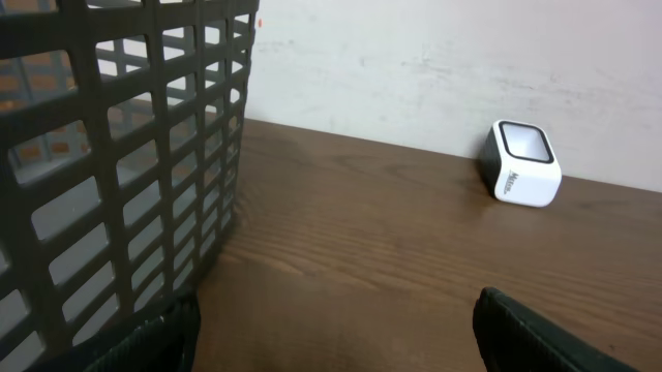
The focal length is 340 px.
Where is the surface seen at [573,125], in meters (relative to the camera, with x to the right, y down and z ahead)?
(0.391, -0.100, 0.541)

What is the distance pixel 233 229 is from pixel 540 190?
0.41 metres

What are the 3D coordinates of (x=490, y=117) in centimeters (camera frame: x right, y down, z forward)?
(26.0, -11.5, 55.1)

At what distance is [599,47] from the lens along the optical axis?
0.48 m

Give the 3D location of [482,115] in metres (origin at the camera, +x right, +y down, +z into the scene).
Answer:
(0.246, -0.118, 0.552)

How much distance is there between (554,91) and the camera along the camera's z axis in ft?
1.70

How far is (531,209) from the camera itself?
1.584ft

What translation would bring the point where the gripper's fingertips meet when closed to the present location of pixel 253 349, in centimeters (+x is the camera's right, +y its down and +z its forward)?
(-5.9, 9.0, 15.8)

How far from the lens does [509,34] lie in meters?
0.48

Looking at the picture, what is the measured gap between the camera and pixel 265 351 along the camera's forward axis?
25.3cm

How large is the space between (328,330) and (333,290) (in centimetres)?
4.2

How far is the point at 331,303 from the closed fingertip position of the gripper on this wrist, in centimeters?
21.6

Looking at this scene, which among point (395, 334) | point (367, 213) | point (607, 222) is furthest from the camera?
point (607, 222)

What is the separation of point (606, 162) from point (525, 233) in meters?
0.28

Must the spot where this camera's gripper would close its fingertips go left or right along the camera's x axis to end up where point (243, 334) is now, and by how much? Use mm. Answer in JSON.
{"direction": "left", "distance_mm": 70}

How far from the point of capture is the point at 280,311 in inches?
11.21

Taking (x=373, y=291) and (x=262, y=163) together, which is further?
(x=262, y=163)

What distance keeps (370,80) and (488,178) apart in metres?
0.24

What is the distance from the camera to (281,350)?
25.6 centimetres

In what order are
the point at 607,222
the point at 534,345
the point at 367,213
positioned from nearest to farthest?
the point at 534,345 < the point at 367,213 < the point at 607,222

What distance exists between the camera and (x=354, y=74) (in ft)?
1.79

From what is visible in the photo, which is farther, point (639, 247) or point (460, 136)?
point (460, 136)

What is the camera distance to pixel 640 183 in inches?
22.81

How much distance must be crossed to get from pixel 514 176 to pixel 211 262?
401 mm

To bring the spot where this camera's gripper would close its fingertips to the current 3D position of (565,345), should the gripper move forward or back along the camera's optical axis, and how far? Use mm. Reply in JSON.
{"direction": "back", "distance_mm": 33}

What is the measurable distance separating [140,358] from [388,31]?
524 mm

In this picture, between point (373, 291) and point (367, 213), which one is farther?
point (367, 213)
